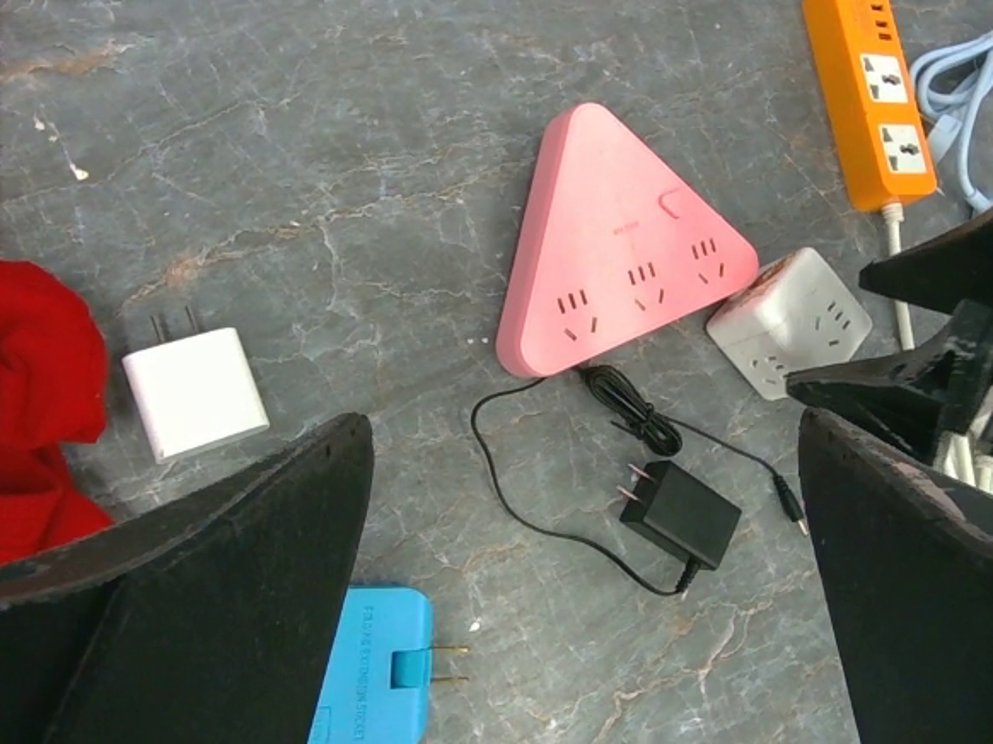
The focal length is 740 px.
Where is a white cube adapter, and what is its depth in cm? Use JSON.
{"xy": [794, 326], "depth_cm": 37.2}
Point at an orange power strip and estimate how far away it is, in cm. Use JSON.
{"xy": [889, 173], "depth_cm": 46.6}
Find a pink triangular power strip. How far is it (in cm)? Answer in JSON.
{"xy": [632, 256], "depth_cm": 36.5}
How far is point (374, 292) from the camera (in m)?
0.344
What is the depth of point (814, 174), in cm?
48.0
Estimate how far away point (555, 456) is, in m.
0.364
